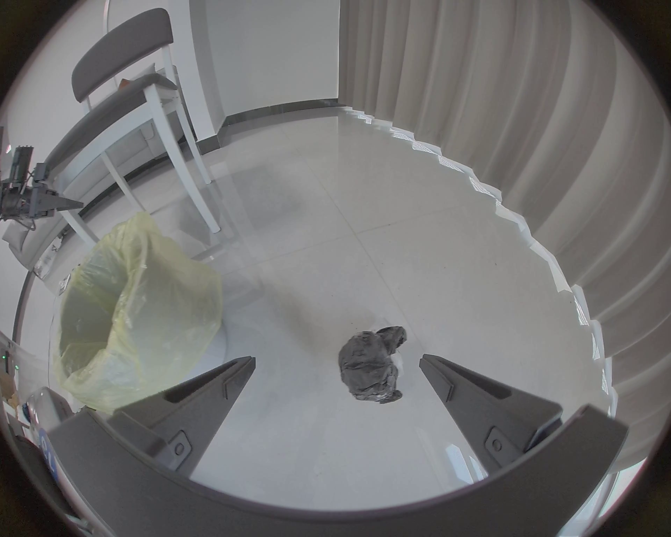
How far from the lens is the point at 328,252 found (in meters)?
0.424

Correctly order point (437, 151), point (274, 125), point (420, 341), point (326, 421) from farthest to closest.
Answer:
point (274, 125)
point (437, 151)
point (420, 341)
point (326, 421)

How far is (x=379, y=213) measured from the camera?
50.2 cm

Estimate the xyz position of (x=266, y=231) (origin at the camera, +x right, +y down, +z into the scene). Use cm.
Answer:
(-18.7, -10.2, 46.2)

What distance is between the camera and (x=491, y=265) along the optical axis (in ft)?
1.335

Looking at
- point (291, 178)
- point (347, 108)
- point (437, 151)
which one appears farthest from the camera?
point (347, 108)

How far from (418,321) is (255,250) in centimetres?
40.5

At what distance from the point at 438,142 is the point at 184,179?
1.139m

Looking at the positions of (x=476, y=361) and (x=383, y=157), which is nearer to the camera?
(x=476, y=361)

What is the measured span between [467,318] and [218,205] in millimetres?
795

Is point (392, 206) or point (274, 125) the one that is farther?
point (274, 125)

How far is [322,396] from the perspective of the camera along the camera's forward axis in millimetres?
263

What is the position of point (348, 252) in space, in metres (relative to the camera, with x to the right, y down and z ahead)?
(0.030, -0.040, 0.424)

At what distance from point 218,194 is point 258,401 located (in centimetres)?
68.1

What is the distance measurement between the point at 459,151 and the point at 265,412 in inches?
46.63

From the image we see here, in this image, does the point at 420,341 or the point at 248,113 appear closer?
the point at 420,341

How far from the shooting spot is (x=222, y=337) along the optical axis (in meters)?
0.310

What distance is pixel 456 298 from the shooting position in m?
0.358

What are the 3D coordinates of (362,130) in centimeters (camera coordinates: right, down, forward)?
(16.9, -88.1, 96.9)

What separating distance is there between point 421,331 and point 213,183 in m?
0.897

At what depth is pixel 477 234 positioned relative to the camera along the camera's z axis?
46.9cm

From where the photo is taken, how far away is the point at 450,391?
6.3cm

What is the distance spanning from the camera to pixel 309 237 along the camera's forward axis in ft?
1.475
